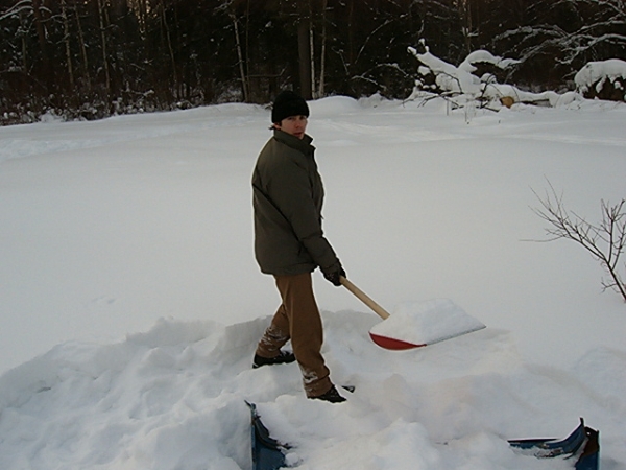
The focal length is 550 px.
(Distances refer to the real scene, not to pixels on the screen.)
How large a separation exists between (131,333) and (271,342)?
80cm

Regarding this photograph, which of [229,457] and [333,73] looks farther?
[333,73]

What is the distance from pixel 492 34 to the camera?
773 inches

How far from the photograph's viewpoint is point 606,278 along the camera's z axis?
3.38 metres

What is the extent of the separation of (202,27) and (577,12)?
41.2 ft

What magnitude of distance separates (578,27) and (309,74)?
8.72 metres

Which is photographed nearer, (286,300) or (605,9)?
(286,300)

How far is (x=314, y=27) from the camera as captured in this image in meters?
18.4

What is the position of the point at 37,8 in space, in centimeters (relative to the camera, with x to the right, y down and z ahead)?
(-910, -745, 1809)

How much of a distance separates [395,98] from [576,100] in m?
8.14

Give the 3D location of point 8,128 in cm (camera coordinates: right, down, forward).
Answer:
(-708, -247, 1278)

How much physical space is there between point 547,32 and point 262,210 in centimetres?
1595

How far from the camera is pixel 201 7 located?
19.8 meters

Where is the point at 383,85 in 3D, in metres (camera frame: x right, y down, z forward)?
(2.58, -5.49, 20.12)

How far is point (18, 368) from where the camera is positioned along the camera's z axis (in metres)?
2.62

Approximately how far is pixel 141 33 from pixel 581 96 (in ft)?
50.5

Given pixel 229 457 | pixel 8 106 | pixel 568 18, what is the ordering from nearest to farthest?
pixel 229 457 < pixel 8 106 < pixel 568 18

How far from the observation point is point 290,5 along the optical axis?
18.1 metres

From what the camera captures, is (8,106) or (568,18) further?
(568,18)

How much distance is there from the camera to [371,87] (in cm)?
2042

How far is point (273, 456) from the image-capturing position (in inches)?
82.0

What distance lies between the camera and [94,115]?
53.0ft

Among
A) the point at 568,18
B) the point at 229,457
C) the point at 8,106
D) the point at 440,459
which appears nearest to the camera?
the point at 440,459
